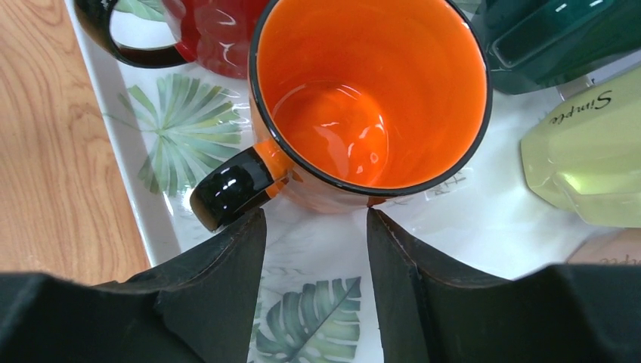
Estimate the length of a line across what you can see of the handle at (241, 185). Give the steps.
Real span: about 2.1 cm
Edge pixels: (225, 162), (256, 207)
Span in the image = sqrt((256 - 225)^2 + (207 - 162)^2) = 55 px
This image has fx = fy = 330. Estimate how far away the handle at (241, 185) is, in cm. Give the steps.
Distance from the camera = focal length * real span / span in the image = 330 * 2.1 / 55 = 12.6 cm
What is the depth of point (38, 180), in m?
0.165
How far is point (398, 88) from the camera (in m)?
0.165
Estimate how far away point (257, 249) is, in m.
0.130
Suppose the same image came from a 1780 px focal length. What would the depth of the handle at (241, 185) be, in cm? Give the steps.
Distance from the camera = focal length * real span / span in the image = 1780 * 2.1 / 55 = 68.0 cm
